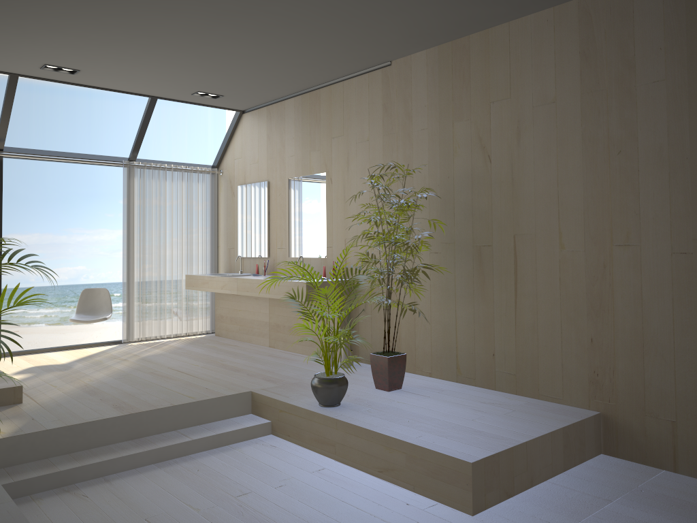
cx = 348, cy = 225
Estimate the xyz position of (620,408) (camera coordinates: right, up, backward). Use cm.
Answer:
(172, -116, -382)

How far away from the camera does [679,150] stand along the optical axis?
3.58 m

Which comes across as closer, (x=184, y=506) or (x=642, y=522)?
(x=642, y=522)

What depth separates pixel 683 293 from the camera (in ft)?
11.6

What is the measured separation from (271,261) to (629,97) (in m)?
4.18

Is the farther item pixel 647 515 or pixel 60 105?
pixel 60 105

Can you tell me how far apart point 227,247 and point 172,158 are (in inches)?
413

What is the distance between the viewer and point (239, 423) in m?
4.32

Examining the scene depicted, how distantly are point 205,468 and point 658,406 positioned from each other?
2.78m

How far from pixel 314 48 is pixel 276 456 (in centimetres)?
320

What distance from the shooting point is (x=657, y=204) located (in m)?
3.67

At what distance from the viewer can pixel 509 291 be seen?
4451 mm

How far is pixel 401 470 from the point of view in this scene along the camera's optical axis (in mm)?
3388

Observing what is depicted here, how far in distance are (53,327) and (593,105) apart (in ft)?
50.4

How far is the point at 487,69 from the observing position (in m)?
4.64

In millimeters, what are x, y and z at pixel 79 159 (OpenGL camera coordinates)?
(-2927, 715, -6569)

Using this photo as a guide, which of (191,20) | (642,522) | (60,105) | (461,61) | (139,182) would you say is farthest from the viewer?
(60,105)

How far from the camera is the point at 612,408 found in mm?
3855

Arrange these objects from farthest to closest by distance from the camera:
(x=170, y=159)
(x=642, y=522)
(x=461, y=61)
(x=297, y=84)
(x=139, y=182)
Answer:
1. (x=170, y=159)
2. (x=139, y=182)
3. (x=297, y=84)
4. (x=461, y=61)
5. (x=642, y=522)

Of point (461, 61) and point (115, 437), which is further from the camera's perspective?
point (461, 61)

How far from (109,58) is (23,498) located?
358cm

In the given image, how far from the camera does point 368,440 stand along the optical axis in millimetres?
3593

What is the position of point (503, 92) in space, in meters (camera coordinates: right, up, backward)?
(1.16, 1.00, -4.52)
